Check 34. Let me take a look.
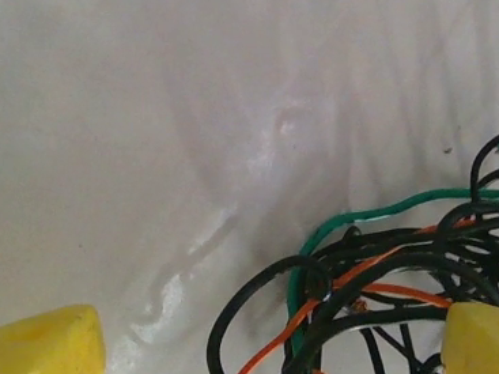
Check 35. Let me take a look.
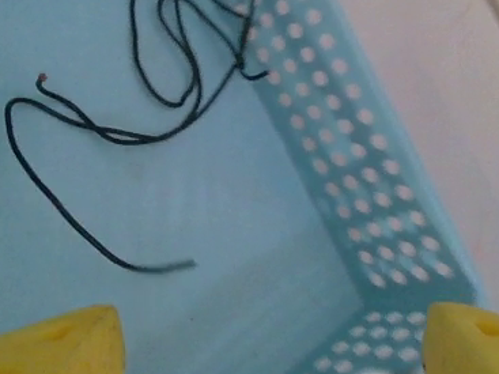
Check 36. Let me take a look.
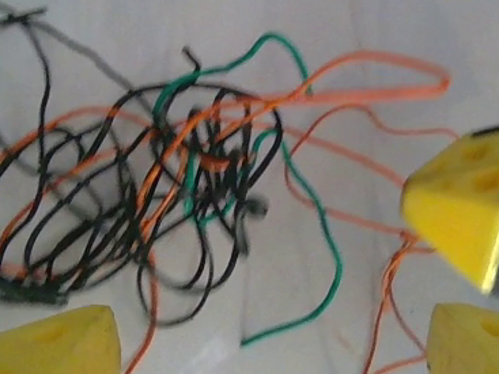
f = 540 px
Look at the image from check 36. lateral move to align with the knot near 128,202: left by 5 centimetres
